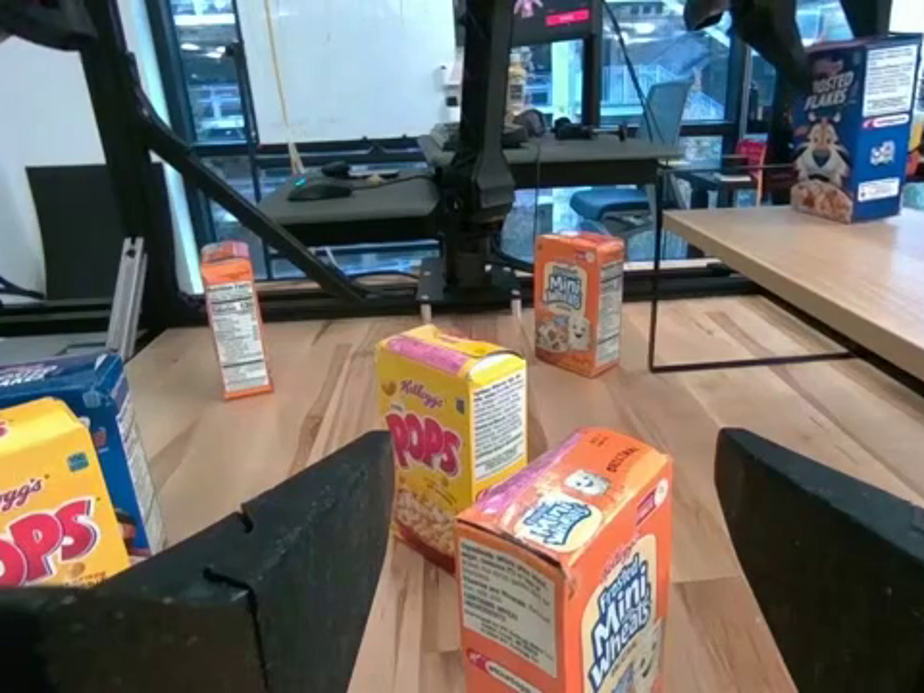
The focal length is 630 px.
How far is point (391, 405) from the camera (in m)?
0.335
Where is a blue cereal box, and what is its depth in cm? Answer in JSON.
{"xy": [857, 104], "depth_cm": 42.7}
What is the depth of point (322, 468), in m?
0.089
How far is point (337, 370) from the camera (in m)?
0.605
